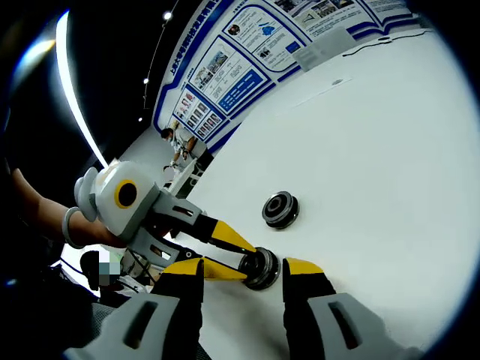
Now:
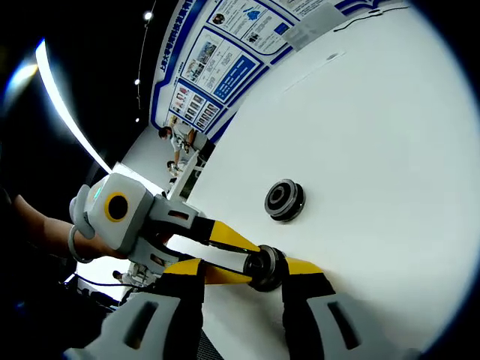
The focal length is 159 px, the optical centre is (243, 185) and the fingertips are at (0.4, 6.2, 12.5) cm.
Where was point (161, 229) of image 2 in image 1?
[163, 222]
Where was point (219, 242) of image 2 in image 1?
[220, 240]
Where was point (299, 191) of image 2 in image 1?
[294, 203]
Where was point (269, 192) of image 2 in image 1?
[267, 201]
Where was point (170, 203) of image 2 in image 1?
[175, 199]
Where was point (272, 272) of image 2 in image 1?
[266, 272]
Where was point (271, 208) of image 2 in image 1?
[267, 215]
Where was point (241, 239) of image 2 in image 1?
[240, 239]
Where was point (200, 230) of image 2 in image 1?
[202, 228]
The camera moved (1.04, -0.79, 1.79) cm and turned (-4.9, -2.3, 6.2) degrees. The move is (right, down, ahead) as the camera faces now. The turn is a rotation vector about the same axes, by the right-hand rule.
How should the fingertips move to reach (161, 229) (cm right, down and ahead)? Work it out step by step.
Match in image 1: (163, 222)
Lens distortion: too large to triangulate
Depth ≈ 14.6 cm
Right of the camera ≈ -8.5 cm
Down from the camera ≈ 4.5 cm
Offset = (right, down, depth) - fingertips = (-8.5, 4.5, 14.6) - (0.4, 6.2, 12.5) = (-8.9, -1.7, 2.1) cm
Would closing now pinch that exact spot? no
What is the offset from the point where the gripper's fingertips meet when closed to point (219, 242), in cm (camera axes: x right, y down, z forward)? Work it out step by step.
Match in image 1: (220, 240)
Lens distortion: small
Corrected for the turn = (220, 240) rotated by (4.9, 2.3, -6.2) degrees = (232, 227)
Disparity in y = 227 - 242 = -15 px
Pixels from centre = 227 - 185 = 42 px
Depth = (focal length × move down - pixels from centre × move ahead) / disparity = (159 × (-0.79) - 42 × 1.79) / (-15) = (-125.61 - 75.18) / (-15) = -200.79 / (-15) = 13.4 cm
Right of the camera ≈ -2.1 cm
Down from the camera ≈ 5.1 cm
Offset = (right, down, depth) - fingertips = (-2.1, 5.1, 13.4) - (0.4, 6.2, 12.5) = (-2.5, -1.1, 0.9) cm
Would closing now pinch that exact spot? maybe
